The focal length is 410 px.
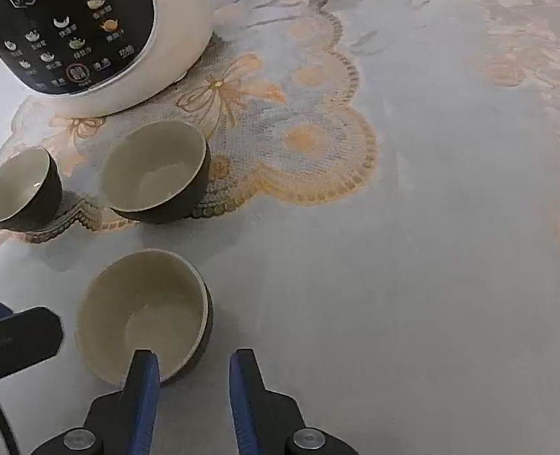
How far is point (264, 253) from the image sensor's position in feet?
0.627

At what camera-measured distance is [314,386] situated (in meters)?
0.155

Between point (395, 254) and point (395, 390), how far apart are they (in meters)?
0.060

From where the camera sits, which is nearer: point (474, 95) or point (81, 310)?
point (81, 310)

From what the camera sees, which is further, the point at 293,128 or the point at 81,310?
the point at 293,128

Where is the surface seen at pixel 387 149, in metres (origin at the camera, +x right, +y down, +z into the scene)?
(0.058, -0.041, 0.210)

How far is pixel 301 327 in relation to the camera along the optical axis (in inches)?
6.65

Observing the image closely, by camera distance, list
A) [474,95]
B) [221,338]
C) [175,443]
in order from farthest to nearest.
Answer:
[474,95] → [221,338] → [175,443]

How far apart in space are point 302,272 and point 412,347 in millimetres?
59

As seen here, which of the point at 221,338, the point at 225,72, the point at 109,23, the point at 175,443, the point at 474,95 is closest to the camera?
the point at 175,443

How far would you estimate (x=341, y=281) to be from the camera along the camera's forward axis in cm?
17.7

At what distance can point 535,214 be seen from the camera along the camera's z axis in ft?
0.573

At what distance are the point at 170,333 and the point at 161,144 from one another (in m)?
0.104

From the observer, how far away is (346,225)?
0.627 ft

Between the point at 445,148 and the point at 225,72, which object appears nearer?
the point at 445,148

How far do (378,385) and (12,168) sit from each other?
0.251 metres

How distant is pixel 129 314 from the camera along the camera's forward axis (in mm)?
167

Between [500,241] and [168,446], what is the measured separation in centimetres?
17.4

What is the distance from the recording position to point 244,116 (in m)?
0.243

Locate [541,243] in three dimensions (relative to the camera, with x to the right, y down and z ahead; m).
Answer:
(0.127, 0.005, 0.167)

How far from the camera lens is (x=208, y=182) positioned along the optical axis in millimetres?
219

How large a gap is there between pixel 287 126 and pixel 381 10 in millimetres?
144

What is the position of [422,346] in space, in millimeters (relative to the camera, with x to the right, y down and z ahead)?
(60, 47, 156)
